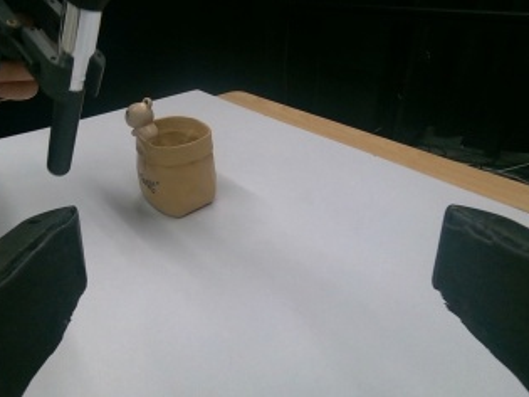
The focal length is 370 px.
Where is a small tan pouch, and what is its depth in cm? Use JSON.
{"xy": [177, 162], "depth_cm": 33.1}
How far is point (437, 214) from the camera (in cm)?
35.2
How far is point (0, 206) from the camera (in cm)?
39.3
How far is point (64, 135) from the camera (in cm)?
24.1
